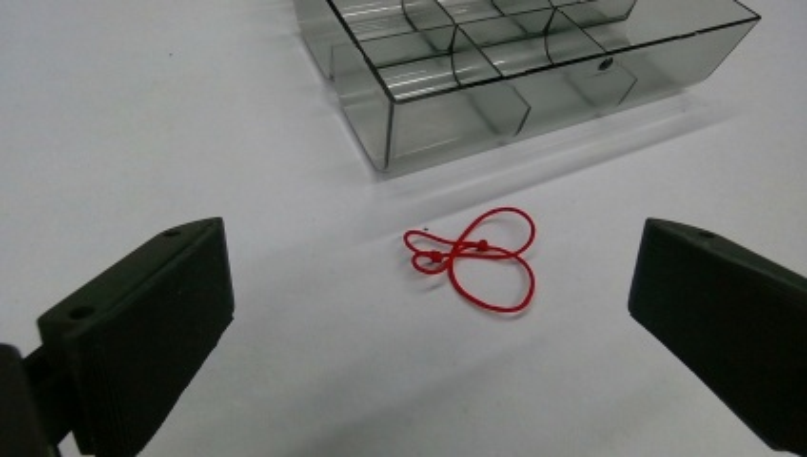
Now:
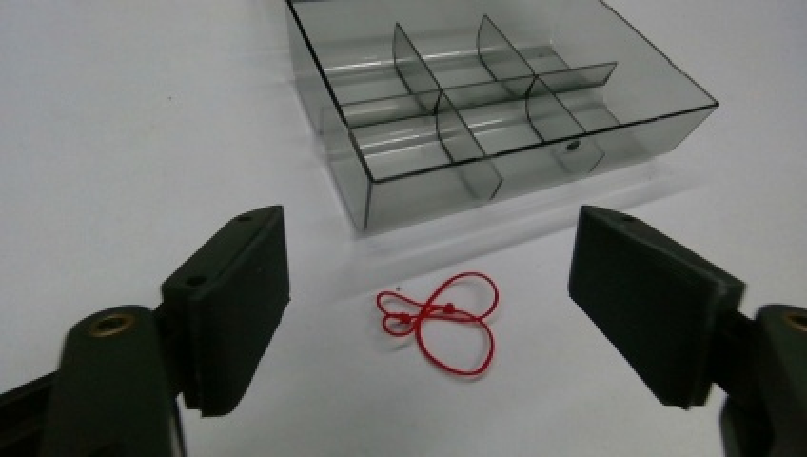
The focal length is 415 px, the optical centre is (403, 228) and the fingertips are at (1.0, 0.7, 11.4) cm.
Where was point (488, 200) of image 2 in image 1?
[513, 137]
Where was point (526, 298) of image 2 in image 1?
[564, 232]
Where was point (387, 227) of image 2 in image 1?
[408, 168]
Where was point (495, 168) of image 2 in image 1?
[522, 95]
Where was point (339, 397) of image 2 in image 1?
[371, 339]
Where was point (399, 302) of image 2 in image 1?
[428, 241]
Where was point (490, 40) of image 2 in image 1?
out of view
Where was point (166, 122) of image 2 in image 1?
[168, 78]
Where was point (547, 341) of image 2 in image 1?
[591, 275]
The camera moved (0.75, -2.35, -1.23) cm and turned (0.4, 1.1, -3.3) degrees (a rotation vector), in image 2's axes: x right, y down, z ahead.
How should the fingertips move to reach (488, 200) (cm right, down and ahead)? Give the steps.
Match in image 1: (513, 137)
Lens distortion: small
With the camera's turn undone = (513, 137) rotated by (-0.4, -1.1, 3.3) degrees = (509, 147)
Shift in y = 147 - 200 = -53 px
Pixels from centre = 147 - 228 = -81 px
Depth = (focal length × move down - pixels from centre × move ahead) / shift = (415 × (-2.35) - (-81) × (-1.23)) / (-53) = (-975.25 - 99.63) / (-53) = -1074.88 / (-53) = 20.3 cm
Right of the camera = (x - centre x) × depth / focal length = (488 - 403) × 20.3 / 415 = 4.2 cm
Down from the camera = (y - centre y) × depth / focal length = (200 - 228) × 20.3 / 415 = -1.4 cm
From the fingertips = (right, down, depth) - fingertips = (4.2, -1.4, 20.3) - (1.0, 0.7, 11.4) = (3.2, -2.1, 8.9) cm
Between the fingers? no
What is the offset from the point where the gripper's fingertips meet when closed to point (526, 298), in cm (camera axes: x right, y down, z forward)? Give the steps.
Match in image 1: (564, 232)
Lens distortion: small
With the camera's turn undone = (564, 232) rotated by (-0.4, -1.1, 3.3) degrees = (554, 244)
Shift in y = 244 - 298 = -54 px
Pixels from centre = 244 - 228 = 16 px
Depth = (focal length × move down - pixels from centre × move ahead) / shift = (415 × (-2.35) - 16 × (-1.23)) / (-54) = (-975.25 - (-19.68)) / (-54) = -955.57 / (-54) = 17.7 cm
Right of the camera = (x - centre x) × depth / focal length = (526 - 403) × 17.7 / 415 = 5.2 cm
Down from the camera = (y - centre y) × depth / focal length = (298 - 228) × 17.7 / 415 = 3.0 cm
From the fingertips = (right, down, depth) - fingertips = (5.2, 3.0, 17.7) - (1.0, 0.7, 11.4) = (4.2, 2.3, 6.3) cm
Between the fingers? no
